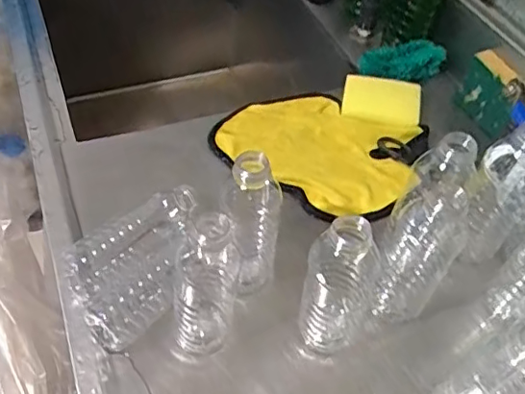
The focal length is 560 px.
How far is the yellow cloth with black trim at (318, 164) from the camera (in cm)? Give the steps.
Edges: (217, 122), (409, 184)
Physical span ≈ 25.6 cm
Span in the image = √((409 − 217)² + (184 − 122)²) = 202 px
Distance from the camera = focal length × physical span ÷ span in the image = 560 × 25.6 ÷ 202 = 71.0 cm
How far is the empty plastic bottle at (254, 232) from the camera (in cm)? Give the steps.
Edges: (244, 152), (264, 288)
Physical span ≈ 13.3 cm
Span in the image = √((264 − 244)² + (288 − 152)²) = 137 px
Distance from the camera = focal length × physical span ÷ span in the image = 560 × 13.3 ÷ 137 = 54.4 cm
